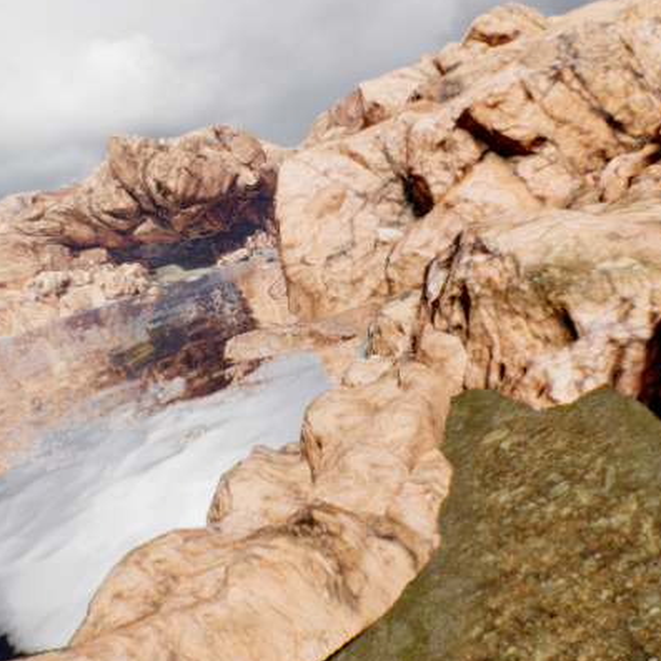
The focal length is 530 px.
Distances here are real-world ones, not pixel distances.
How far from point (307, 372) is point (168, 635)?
30.6m

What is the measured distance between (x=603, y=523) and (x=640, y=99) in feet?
184

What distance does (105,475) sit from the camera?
113 feet

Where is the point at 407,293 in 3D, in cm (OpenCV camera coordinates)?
(770, -413, 5581)

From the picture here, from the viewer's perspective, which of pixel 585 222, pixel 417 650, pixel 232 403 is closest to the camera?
pixel 417 650

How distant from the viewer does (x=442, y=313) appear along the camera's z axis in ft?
93.3

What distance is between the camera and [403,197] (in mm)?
67923

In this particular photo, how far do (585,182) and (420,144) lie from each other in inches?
725

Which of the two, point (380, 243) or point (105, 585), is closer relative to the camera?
point (105, 585)

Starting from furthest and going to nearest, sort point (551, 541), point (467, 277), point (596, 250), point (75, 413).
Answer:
point (75, 413) > point (467, 277) > point (596, 250) > point (551, 541)

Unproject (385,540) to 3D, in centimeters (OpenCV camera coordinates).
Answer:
(155, 615, 1734)

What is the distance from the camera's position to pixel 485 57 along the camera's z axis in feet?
233

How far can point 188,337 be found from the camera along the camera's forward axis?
230 feet

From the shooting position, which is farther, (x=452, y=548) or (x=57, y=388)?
(x=57, y=388)

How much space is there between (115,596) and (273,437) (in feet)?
57.2

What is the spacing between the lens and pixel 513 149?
2280 inches

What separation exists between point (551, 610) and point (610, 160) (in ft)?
183

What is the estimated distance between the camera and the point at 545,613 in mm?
13834

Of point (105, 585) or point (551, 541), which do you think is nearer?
point (551, 541)

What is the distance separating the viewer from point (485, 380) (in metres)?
26.0

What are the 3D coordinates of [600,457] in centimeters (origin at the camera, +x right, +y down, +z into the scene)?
(802, 362, 1751)

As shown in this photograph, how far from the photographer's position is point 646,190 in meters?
33.5

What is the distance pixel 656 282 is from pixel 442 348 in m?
9.65
